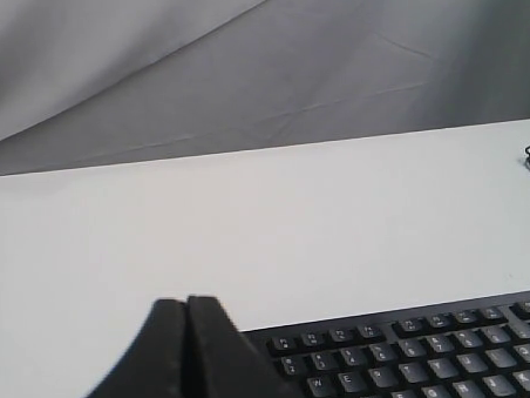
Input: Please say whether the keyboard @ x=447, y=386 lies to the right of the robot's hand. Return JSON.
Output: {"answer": true}
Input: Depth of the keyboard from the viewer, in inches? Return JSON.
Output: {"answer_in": 13.1}
